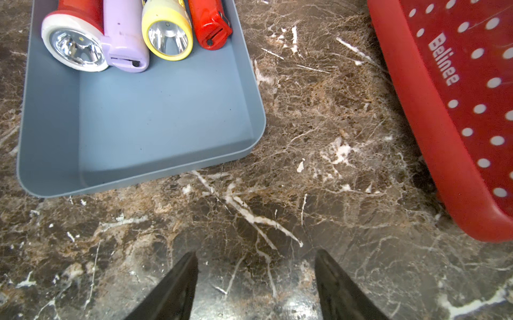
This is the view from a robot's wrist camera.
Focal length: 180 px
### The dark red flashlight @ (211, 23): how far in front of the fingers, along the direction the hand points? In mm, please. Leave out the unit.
156

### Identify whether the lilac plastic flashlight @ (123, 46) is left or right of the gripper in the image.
left

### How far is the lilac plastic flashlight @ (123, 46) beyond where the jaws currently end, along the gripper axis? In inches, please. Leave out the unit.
4.9

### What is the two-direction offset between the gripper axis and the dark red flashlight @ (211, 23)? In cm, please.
4.7 left and 12.1 up

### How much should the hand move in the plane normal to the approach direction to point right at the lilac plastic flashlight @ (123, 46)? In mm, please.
122 left and 101 up

